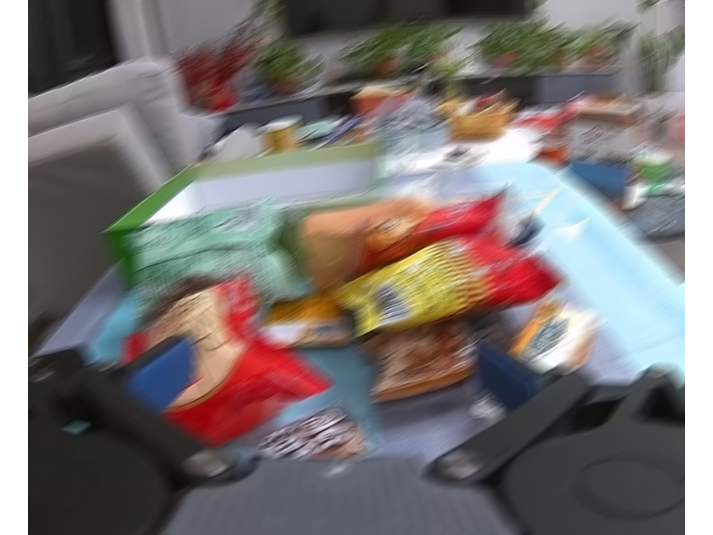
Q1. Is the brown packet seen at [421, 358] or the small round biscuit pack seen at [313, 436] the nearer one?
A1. The small round biscuit pack.

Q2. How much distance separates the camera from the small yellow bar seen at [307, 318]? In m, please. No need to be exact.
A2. 0.31 m.

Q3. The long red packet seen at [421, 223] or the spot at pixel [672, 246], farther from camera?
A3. The spot at pixel [672, 246].

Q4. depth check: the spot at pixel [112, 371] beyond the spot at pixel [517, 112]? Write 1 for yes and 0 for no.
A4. 0

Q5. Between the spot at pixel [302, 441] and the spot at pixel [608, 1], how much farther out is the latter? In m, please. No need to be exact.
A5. 1.97 m.

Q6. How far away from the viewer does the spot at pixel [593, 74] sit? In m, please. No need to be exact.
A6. 2.24 m.

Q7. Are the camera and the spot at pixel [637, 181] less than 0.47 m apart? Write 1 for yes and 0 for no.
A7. 0

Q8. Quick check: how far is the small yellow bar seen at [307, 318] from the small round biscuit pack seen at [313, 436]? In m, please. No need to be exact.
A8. 0.12 m.

